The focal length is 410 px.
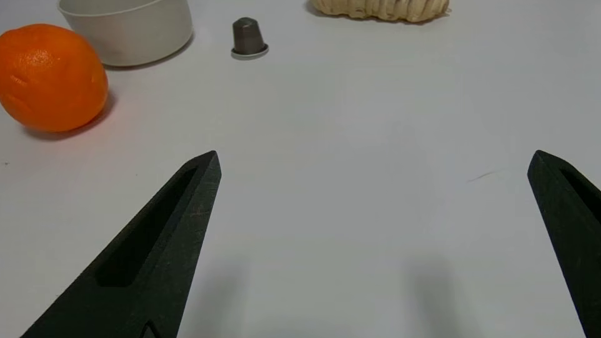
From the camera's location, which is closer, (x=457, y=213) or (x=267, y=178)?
(x=457, y=213)

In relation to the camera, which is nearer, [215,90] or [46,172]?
[46,172]

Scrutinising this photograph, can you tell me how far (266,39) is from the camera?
1.403ft

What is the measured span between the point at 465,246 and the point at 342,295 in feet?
0.233

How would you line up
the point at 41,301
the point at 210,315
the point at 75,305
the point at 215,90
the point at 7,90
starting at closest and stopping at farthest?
the point at 75,305
the point at 210,315
the point at 41,301
the point at 7,90
the point at 215,90

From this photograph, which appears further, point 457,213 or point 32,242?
point 32,242

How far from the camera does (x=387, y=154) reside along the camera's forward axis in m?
0.272

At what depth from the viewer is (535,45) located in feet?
1.172

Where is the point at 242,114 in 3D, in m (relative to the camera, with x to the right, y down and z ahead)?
(-0.045, -0.043, 0.328)

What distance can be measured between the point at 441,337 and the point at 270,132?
18.7cm

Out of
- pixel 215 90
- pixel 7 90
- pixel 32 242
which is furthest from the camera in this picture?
pixel 215 90

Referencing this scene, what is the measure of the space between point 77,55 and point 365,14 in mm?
271

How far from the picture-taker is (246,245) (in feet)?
0.754

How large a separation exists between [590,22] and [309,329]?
1.332 feet

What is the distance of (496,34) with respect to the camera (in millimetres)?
382

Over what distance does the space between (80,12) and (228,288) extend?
34.8 cm

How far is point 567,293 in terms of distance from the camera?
0.593 ft

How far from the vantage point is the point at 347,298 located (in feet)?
0.644

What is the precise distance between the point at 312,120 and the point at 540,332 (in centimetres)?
20.4

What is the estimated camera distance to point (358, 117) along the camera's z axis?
308 millimetres

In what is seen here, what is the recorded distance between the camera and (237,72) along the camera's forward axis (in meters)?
0.382

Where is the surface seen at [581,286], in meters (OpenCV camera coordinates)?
(0.061, 0.026, 0.082)

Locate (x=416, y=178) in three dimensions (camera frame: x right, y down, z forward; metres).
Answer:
(0.074, 0.006, 0.252)
